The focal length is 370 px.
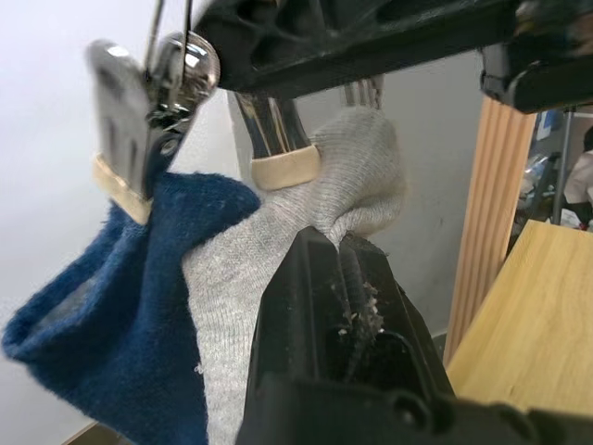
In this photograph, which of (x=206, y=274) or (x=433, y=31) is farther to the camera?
(x=206, y=274)

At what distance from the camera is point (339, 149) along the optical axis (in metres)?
0.104

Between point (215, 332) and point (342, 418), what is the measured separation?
0.200 feet

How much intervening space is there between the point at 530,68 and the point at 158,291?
0.354ft

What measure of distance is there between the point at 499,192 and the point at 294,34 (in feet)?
1.237

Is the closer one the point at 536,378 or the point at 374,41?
the point at 374,41

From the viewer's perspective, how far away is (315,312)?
6.5 cm

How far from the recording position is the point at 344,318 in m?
0.066

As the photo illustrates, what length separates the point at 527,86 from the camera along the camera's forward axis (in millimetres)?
71

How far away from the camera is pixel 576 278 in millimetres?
340

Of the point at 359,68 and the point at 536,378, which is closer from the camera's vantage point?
the point at 359,68

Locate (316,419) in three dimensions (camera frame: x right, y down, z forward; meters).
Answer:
(0.002, 0.026, 0.047)

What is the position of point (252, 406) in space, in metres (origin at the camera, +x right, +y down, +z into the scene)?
(-0.006, 0.026, 0.052)

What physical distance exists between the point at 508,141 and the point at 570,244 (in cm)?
13.8

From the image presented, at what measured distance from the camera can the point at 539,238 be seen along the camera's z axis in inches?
16.09

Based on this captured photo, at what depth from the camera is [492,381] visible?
0.904 feet

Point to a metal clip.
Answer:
(273,129)

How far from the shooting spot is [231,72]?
7.5 centimetres
